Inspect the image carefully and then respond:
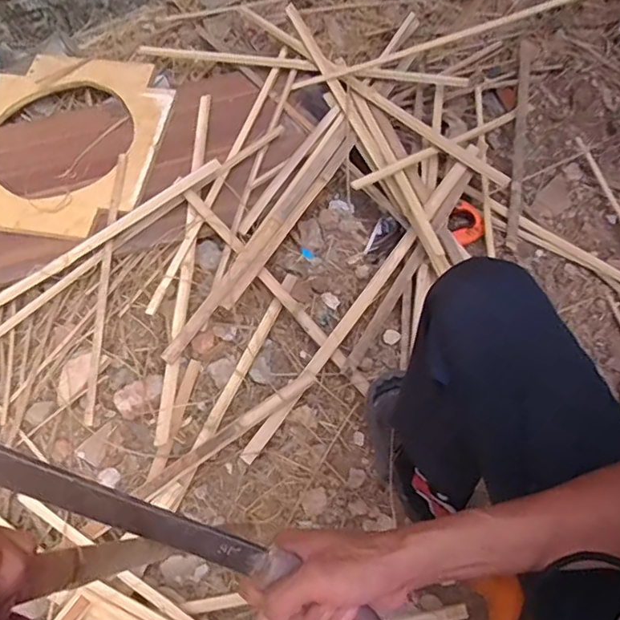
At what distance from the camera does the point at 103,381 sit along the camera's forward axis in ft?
3.168

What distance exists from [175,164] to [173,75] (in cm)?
31.9

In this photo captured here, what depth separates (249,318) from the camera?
1.048 meters

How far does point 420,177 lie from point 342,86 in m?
0.266

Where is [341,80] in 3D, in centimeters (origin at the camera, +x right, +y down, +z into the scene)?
(6.6, -49.2, 116.6)

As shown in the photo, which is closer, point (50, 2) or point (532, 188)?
point (532, 188)

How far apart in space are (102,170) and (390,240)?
2.050 ft

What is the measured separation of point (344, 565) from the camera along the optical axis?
1.244 feet

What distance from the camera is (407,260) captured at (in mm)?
1057

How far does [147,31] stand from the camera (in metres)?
1.389

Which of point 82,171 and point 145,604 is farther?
point 82,171

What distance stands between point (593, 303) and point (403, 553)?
0.819 meters

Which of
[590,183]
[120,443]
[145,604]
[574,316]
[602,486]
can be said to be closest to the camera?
[602,486]

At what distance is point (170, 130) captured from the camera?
1.172 meters

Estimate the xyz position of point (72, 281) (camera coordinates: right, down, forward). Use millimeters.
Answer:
(-471, -55, 1046)

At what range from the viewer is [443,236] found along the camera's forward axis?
1050 millimetres

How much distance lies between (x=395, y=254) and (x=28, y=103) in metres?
0.908

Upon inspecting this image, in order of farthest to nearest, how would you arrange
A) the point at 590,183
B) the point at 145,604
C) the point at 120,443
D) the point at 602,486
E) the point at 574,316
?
the point at 590,183
the point at 574,316
the point at 120,443
the point at 145,604
the point at 602,486

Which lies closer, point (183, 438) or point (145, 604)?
point (145, 604)

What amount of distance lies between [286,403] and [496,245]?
21.44 inches

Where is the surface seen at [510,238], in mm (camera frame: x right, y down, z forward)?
(409, -145, 1114)

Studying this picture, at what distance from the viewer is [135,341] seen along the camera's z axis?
103.2cm

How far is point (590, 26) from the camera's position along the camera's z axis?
4.607ft
